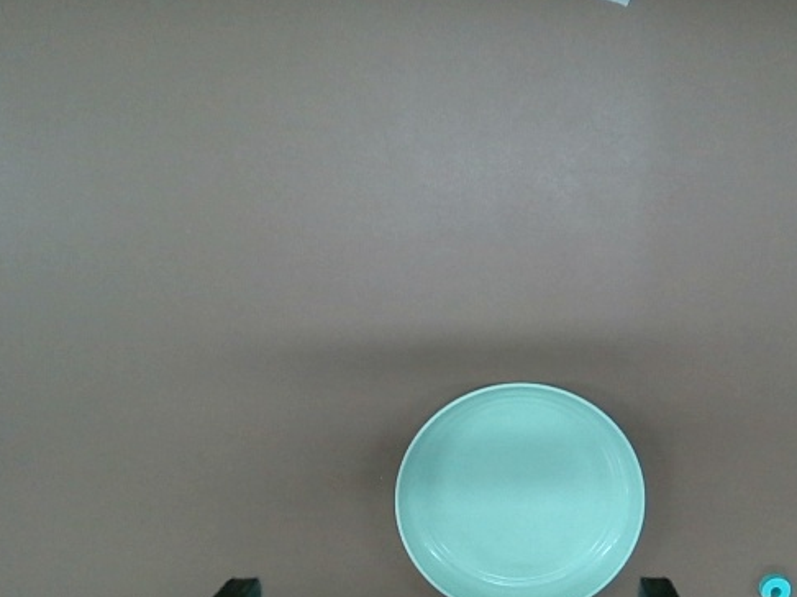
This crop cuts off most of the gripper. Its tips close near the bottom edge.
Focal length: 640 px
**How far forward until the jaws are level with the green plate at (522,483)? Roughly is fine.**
354 millimetres

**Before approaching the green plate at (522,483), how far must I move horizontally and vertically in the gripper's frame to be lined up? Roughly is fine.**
right 35 millimetres, down 77 millimetres

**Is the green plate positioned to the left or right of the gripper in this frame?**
right

